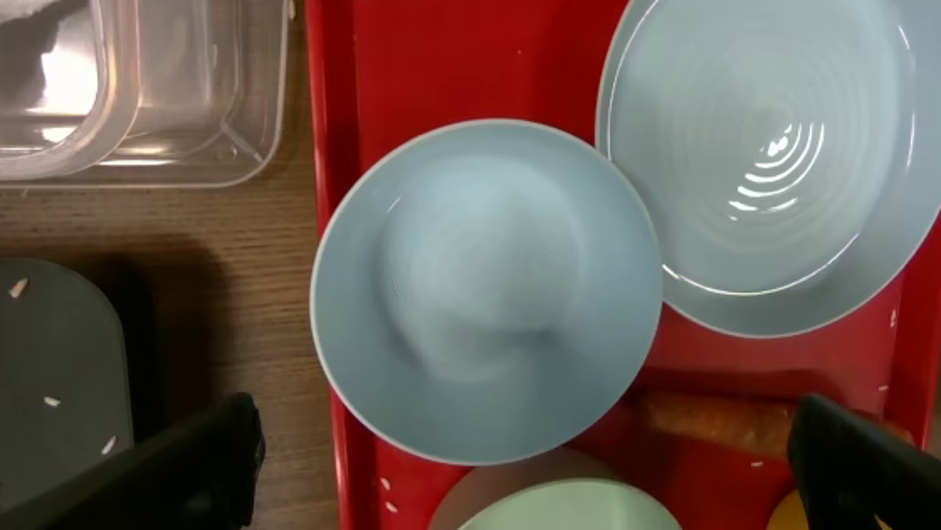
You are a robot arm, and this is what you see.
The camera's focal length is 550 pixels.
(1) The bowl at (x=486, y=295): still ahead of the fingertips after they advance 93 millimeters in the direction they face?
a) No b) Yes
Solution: b
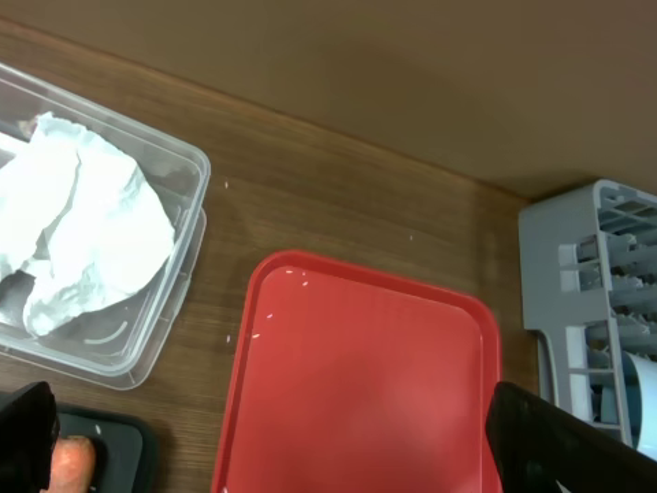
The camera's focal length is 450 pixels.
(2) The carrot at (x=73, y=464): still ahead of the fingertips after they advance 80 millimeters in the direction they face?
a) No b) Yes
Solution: b
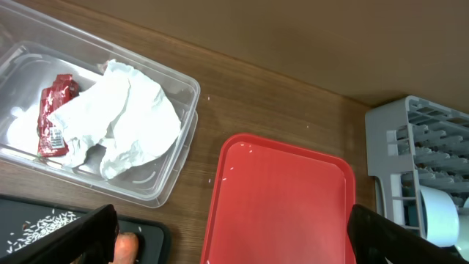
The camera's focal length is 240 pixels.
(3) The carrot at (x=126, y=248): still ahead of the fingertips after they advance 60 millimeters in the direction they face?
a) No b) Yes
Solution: b
